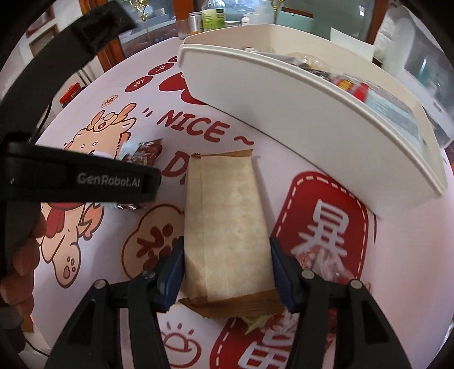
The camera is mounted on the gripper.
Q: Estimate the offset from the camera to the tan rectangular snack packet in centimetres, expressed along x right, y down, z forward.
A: 0.0, 1.7, 11.0
